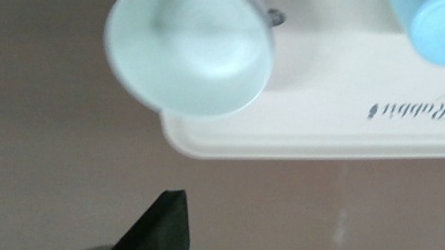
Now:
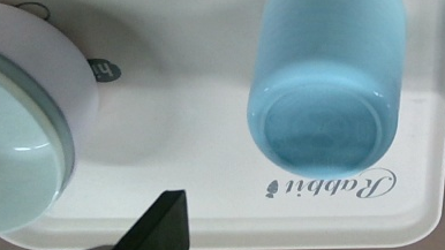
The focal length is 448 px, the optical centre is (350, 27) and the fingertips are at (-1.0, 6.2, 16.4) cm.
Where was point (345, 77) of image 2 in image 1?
out of view
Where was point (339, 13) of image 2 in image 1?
out of view
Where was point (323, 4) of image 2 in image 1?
out of view
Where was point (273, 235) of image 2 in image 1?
[369, 148]
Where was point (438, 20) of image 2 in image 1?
out of view
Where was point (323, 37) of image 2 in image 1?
out of view
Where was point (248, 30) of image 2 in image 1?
out of view
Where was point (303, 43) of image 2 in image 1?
out of view
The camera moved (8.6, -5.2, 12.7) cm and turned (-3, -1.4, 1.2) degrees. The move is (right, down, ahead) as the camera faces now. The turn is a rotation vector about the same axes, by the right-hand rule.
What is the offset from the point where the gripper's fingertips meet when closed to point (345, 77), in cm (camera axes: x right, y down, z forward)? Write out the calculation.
In image 1: out of view, so can't triangulate
Estimated depth ~ 15.5 cm
Right of the camera = (x - centre x) * depth / focal length = (345 - 350) * 15.5 / 448 = -0.2 cm
Down from the camera = (y - centre y) * depth / focal length = (77 - 27) * 15.5 / 448 = 1.7 cm
From the fingertips = (right, down, depth) - fingertips = (-0.2, 1.7, 15.5) - (-1.0, 6.2, 16.4) = (0.8, -4.5, -0.9) cm
Would the fingertips close on that exact spot? no
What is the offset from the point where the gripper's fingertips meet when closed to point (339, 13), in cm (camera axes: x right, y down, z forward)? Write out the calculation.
In image 1: out of view, so can't triangulate
Estimated depth ~ 18.0 cm
Right of the camera = (x - centre x) * depth / focal length = (339 - 350) * 18.0 / 448 = -0.4 cm
Down from the camera = (y - centre y) * depth / focal length = (13 - 27) * 18.0 / 448 = -0.6 cm
From the fingertips = (right, down, depth) - fingertips = (-0.4, -0.6, 18.0) - (-1.0, 6.2, 16.4) = (0.6, -6.8, 1.6) cm
Would the fingertips close on that exact spot? no
